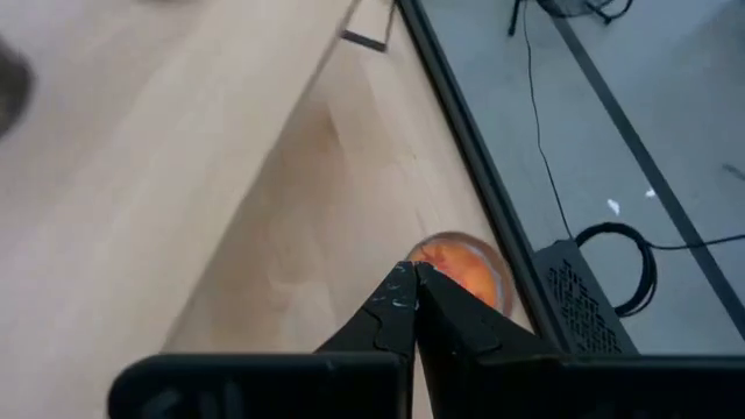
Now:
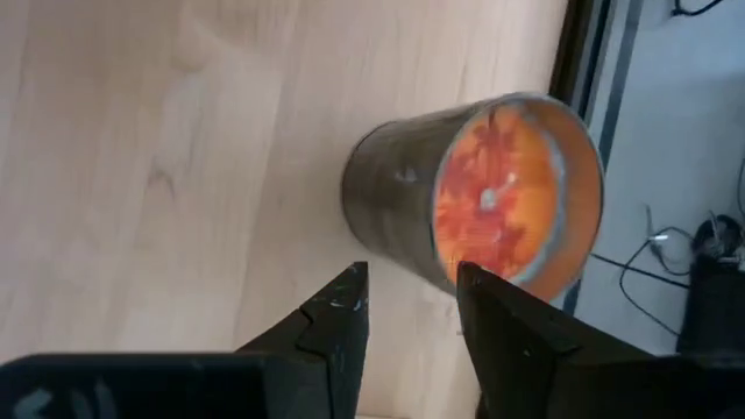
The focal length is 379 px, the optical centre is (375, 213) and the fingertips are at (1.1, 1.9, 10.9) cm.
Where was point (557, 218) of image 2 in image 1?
[496, 278]
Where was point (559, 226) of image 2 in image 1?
[501, 283]
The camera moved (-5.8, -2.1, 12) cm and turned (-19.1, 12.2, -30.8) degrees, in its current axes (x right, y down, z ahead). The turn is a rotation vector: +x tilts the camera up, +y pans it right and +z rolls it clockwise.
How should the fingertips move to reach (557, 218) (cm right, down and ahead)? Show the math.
In image 1: (496, 278)
Lens distortion: small
With the camera's turn undone = (496, 278) rotated by (19.1, -12.2, 30.8) degrees = (398, 185)
Shift in x = 398 - 557 = -159 px
Pixels from centre = 398 - 375 = 23 px
Depth = (focal length * move right - pixels from centre * move ahead) / shift = (379 * (-5.8) - 23 * 12) / (-159) = (-2198.2 - 276) / (-159) = -2474.2 / (-159) = 15.6 cm
Right of the camera = (x - centre x) * depth / focal length = (557 - 375) * 15.6 / 379 = 7.5 cm
Down from the camera = (y - centre y) * depth / focal length = (218 - 213) * 15.6 / 379 = 0.2 cm
Offset = (right, down, depth) - fingertips = (7.5, 0.2, 15.6) - (1.1, 1.9, 10.9) = (6.4, -1.7, 4.7) cm
Would closing now pinch that exact spot? no
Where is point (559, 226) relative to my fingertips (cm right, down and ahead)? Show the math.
In image 1: (501, 283)
Lens distortion: small
With the camera's turn undone = (501, 283) rotated by (19.1, -12.2, 30.8) degrees = (400, 191)
Shift in x = 400 - 559 = -159 px
Pixels from centre = 400 - 375 = 25 px
Depth = (focal length * move right - pixels from centre * move ahead) / shift = (379 * (-5.8) - 25 * 12) / (-159) = (-2198.2 - 300) / (-159) = -2498.2 / (-159) = 15.7 cm
Right of the camera = (x - centre x) * depth / focal length = (559 - 375) * 15.7 / 379 = 7.6 cm
Down from the camera = (y - centre y) * depth / focal length = (226 - 213) * 15.7 / 379 = 0.5 cm
Offset = (right, down, depth) - fingertips = (7.6, 0.5, 15.7) - (1.1, 1.9, 10.9) = (6.5, -1.4, 4.8) cm
Would closing now pinch that exact spot? no
